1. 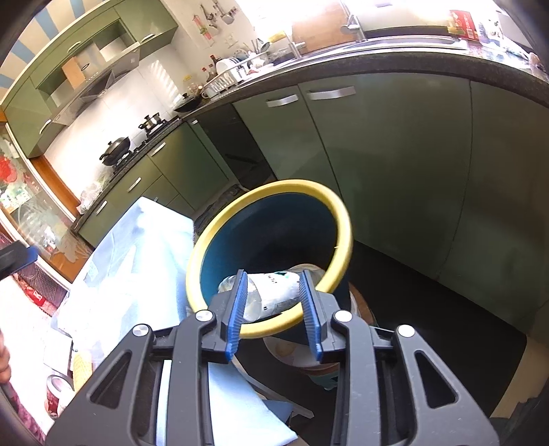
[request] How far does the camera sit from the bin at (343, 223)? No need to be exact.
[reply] Depth: 0.22 m.
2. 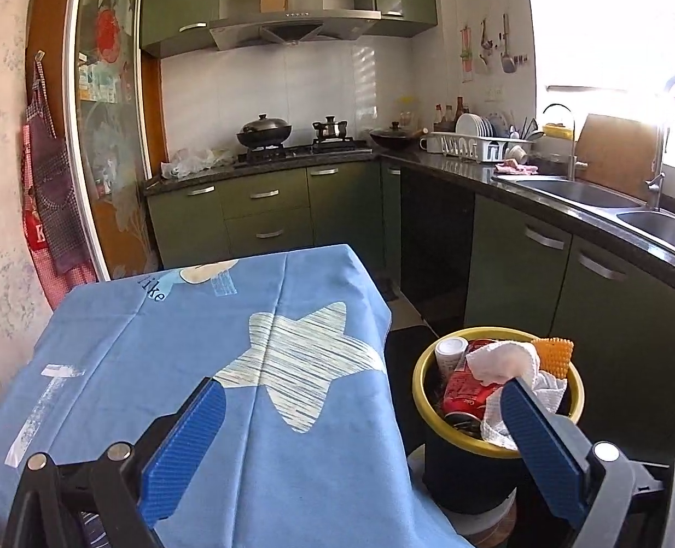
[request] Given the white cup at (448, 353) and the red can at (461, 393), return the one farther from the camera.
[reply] I'd go with the white cup.
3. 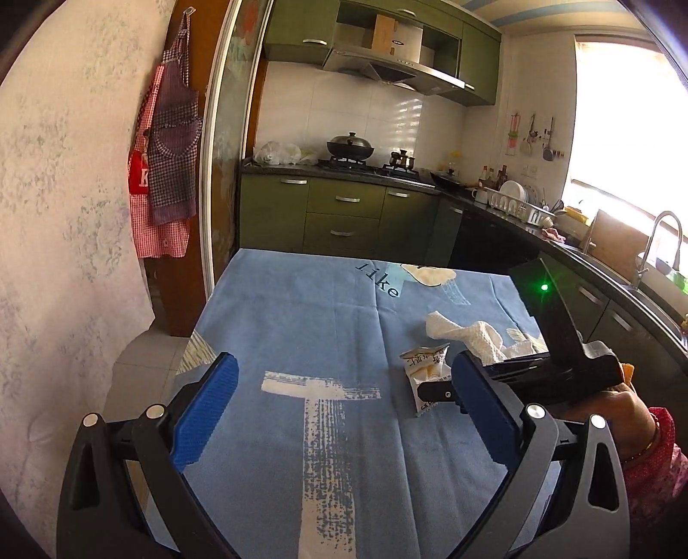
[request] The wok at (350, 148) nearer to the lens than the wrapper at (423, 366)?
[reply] no
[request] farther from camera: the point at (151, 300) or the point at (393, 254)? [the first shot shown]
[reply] It would be the point at (393, 254).
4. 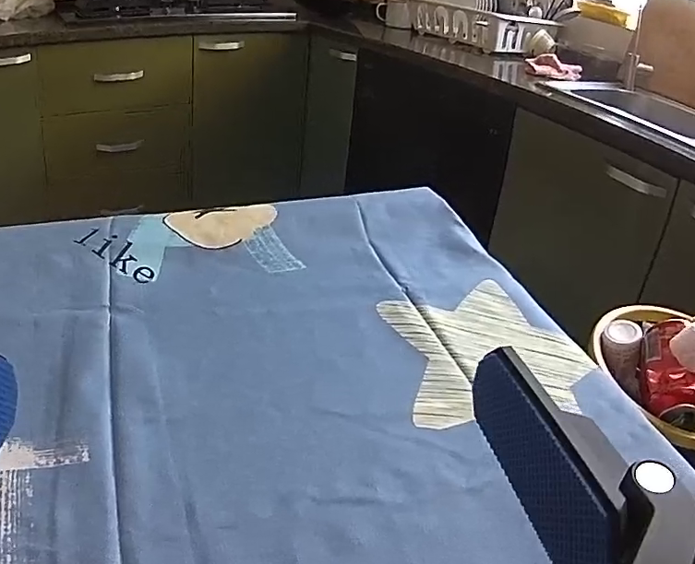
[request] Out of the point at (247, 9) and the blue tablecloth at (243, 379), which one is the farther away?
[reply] The point at (247, 9) is the more distant one.
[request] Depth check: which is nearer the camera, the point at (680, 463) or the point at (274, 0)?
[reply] The point at (680, 463) is nearer.
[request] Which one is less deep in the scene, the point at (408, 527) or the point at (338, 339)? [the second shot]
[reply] Should be the point at (408, 527).
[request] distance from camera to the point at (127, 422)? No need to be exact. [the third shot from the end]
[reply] It's about 0.30 m away.
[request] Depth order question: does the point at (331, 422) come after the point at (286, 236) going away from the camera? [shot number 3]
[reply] no
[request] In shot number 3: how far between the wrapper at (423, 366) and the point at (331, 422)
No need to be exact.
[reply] Approximately 0.11 m.
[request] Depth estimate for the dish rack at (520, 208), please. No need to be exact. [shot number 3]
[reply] The dish rack at (520, 208) sits about 1.20 m away.
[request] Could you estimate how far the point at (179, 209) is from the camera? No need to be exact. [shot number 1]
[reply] Roughly 1.61 m.
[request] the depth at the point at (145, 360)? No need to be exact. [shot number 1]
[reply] 0.05 m.
